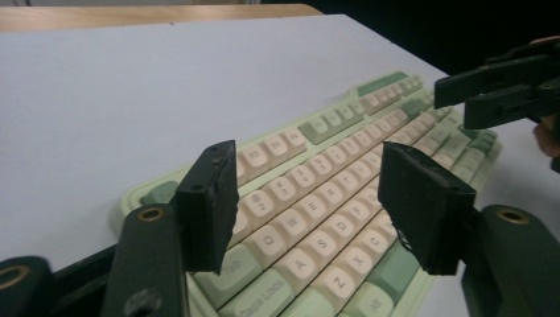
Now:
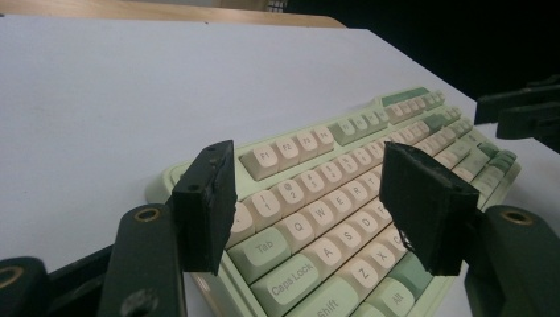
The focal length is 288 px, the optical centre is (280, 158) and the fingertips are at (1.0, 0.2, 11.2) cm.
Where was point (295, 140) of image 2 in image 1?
[262, 146]
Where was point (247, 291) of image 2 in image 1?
out of view
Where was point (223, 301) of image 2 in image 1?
out of view
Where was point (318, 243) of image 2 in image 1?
[291, 255]
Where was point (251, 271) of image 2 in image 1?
[218, 296]
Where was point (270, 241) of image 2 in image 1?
[237, 260]
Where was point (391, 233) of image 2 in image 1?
[368, 234]
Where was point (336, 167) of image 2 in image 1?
[307, 169]
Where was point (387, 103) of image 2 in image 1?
[363, 93]
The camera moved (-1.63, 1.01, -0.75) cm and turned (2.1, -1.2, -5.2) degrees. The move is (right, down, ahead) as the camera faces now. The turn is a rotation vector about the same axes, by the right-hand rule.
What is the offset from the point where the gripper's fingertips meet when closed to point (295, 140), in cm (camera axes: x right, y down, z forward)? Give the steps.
Same point in image 1: (262, 146)
Lens distortion: small
With the camera's turn undone = (262, 146) rotated by (-2.1, 1.2, 5.2) degrees = (269, 155)
Disparity in x = 269 - 295 = -26 px
Pixels from centre = 269 - 280 = -11 px
Depth = (focal length * move right - pixels from centre * move ahead) / disparity = (288 * (-1.63) - (-11) * (-0.75)) / (-26) = (-469.44 - 8.25) / (-26) = -477.69 / (-26) = 18.4 cm
Right of the camera = (x - centre x) * depth / focal length = (295 - 280) * 18.4 / 288 = 1.0 cm
Down from the camera = (y - centre y) * depth / focal length = (140 - 158) * 18.4 / 288 = -1.1 cm
Offset = (right, down, depth) - fingertips = (1.0, -1.1, 18.4) - (1.0, 0.2, 11.2) = (0.0, -1.3, 7.2) cm
Would closing now pinch that exact spot? no
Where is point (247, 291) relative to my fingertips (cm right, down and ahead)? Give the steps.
Same point in image 1: out of view, so can't triangulate
Estimated depth: about 12.4 cm
Right of the camera = (x - centre x) * depth / focal length = (247 - 280) * 12.4 / 288 = -1.4 cm
Down from the camera = (y - centre y) * depth / focal length = (291 - 158) * 12.4 / 288 = 5.7 cm
Offset = (right, down, depth) - fingertips = (-1.4, 5.7, 12.4) - (1.0, 0.2, 11.2) = (-2.4, 5.5, 1.2) cm
Would closing now pinch that exact spot? no
